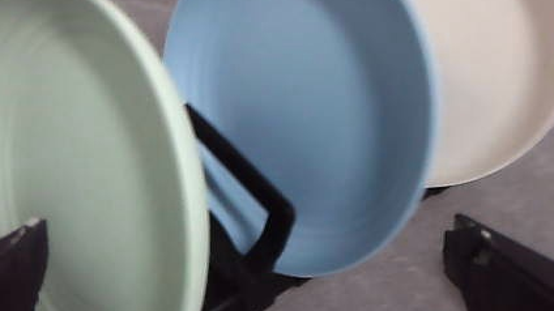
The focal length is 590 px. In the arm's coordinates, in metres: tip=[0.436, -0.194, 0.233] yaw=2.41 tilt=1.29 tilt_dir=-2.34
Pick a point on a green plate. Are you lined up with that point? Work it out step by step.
Green plate: pixel (72, 182)
Where the gripper would land if lowered vertically: below the image
Error right in the image: about -0.073 m
Error up in the image: about 0.122 m
Image right, in the arm's axes = (cos(yaw), sin(yaw)) = (cos(2.41), sin(2.41)) = (-0.744, 0.668)
Image up, in the arm's axes = (-sin(yaw), cos(yaw)) = (-0.668, -0.744)
Move = error right * image right + error up * image up = -0.073 * (-0.744, 0.668) + 0.122 * (-0.668, -0.744) = (-0.027, -0.140) m
New position = tip + move = (0.436, -0.194) + (-0.027, -0.140) = (0.409, -0.334) m
Distance to move = sqrt((-0.027)^2 + (-0.140)^2) = 0.143 m
Lined up (within 0.02 m)? 0.143 >= 0.02, so no
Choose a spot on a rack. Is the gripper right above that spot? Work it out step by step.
Rack: pixel (251, 256)
Where the gripper would land if lowered vertically: below the image
Error right in the image: about 0.024 m
Error up in the image: about 0.142 m
Image right, in the arm's axes = (cos(yaw), sin(yaw)) = (cos(2.41), sin(2.41)) = (-0.744, 0.668)
Image up, in the arm's axes = (-sin(yaw), cos(yaw)) = (-0.668, -0.744)
Move = error right * image right + error up * image up = 0.024 * (-0.744, 0.668) + 0.142 * (-0.668, -0.744) = (-0.113, -0.090) m
New position = tip + move = (0.436, -0.194) + (-0.113, -0.090) = (0.323, -0.284) m
Distance to move = sqrt((-0.113)^2 + (-0.090)^2) = 0.144 m
Lined up (within 0.02 m)? 0.144 >= 0.02, so no
